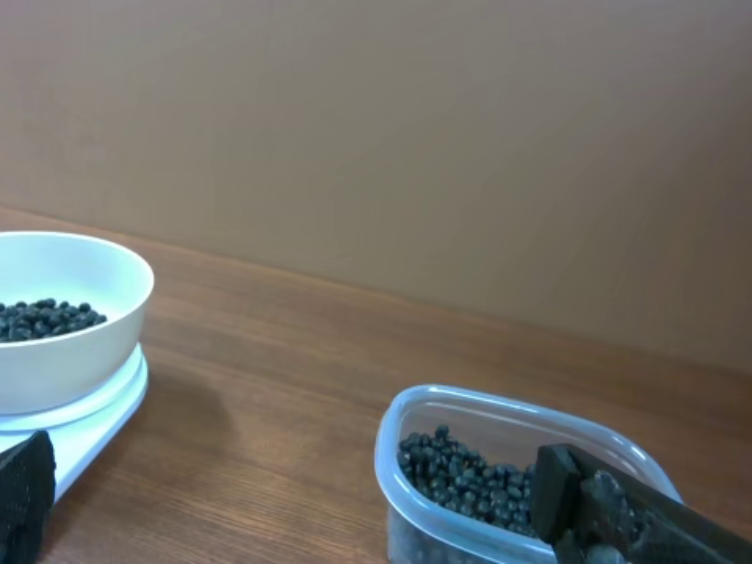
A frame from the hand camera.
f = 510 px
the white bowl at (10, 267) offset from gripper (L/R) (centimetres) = left: 22.7
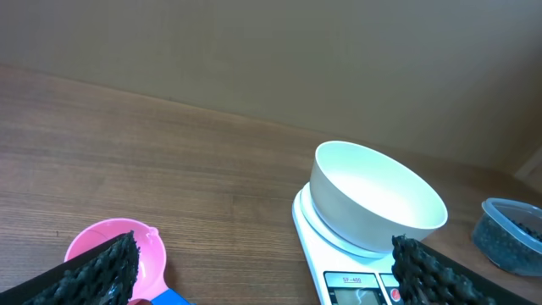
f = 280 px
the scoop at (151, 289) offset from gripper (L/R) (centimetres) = left: 9.6
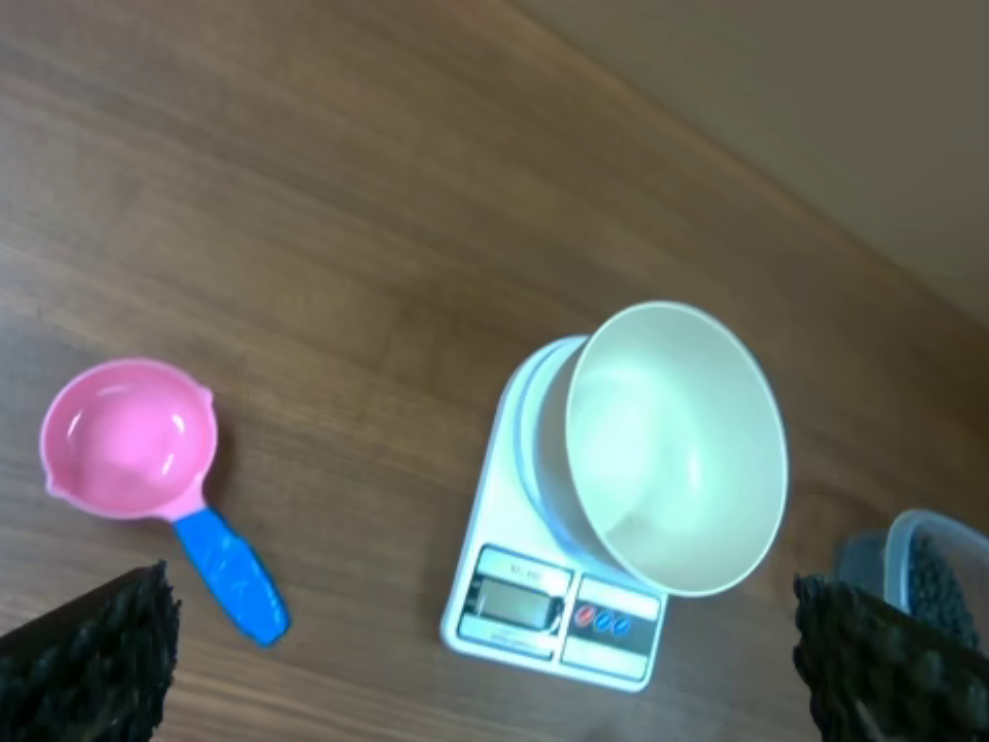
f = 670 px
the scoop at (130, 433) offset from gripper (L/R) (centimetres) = left: 18.6
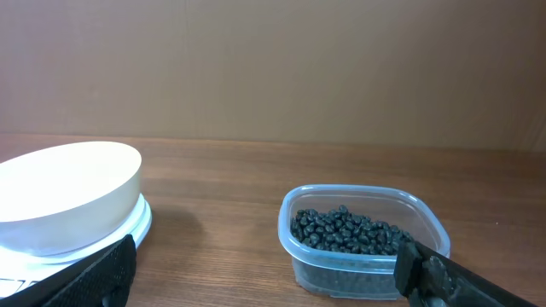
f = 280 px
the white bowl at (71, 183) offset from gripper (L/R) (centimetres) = left: 26.6
